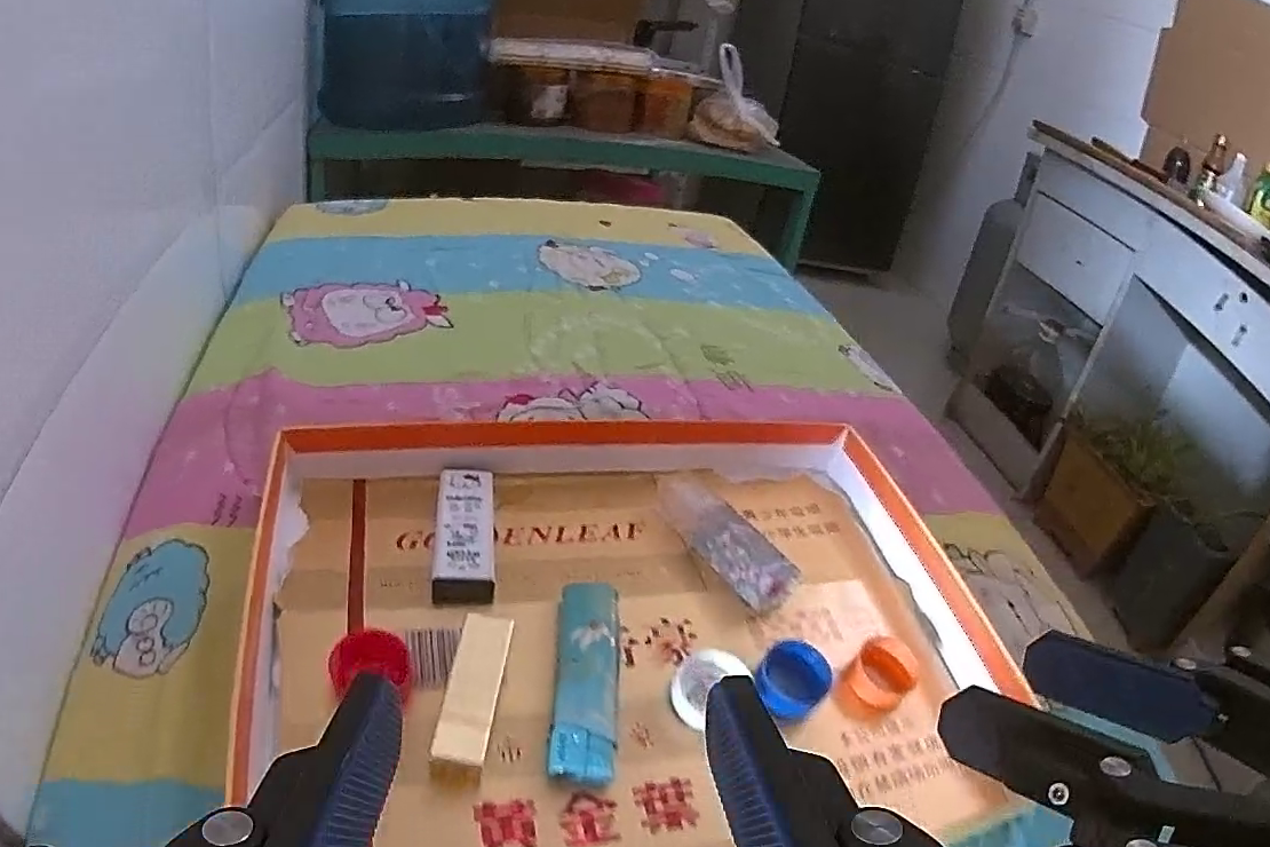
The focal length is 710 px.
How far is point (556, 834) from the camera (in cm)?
21.7
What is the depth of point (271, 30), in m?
0.556
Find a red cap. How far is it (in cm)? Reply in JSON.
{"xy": [372, 649], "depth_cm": 24.6}
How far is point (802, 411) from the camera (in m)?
0.441
